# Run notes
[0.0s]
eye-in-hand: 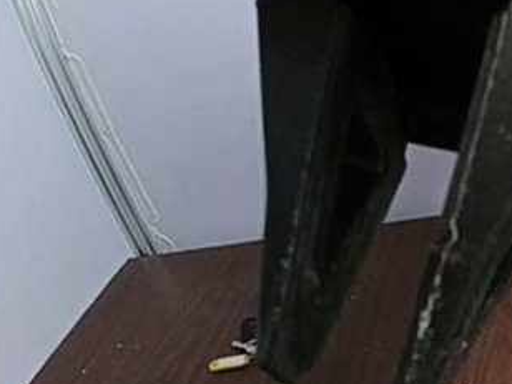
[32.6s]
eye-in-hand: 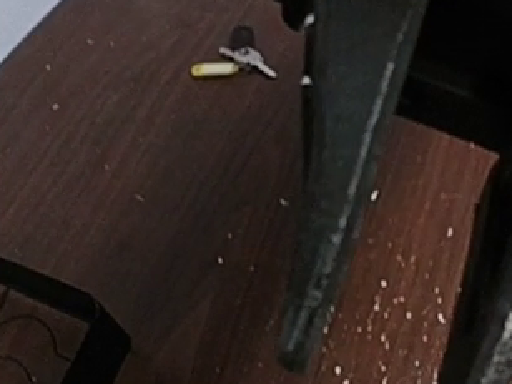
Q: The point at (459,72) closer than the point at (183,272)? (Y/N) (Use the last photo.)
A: Y
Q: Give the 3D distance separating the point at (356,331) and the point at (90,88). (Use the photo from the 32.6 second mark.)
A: 39 cm
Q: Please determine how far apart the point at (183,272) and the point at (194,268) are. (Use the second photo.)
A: 1 cm
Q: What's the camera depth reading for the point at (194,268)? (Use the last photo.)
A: 41 cm
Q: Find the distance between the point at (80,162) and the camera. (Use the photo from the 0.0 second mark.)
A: 90 cm
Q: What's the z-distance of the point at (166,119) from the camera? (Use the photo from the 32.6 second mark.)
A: 52 cm
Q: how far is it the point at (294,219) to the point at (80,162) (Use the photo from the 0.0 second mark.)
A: 86 cm
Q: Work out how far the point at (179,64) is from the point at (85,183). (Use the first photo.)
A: 26 cm
